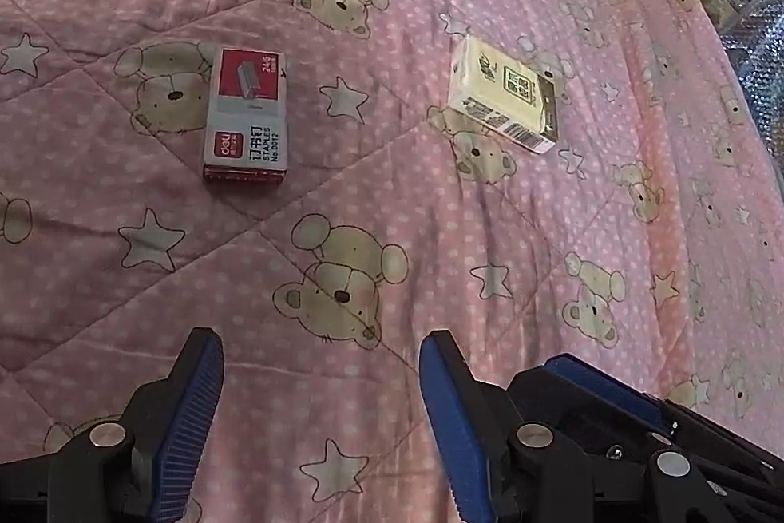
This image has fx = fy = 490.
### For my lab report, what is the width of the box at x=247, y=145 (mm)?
36

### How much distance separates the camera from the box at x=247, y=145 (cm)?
21.9

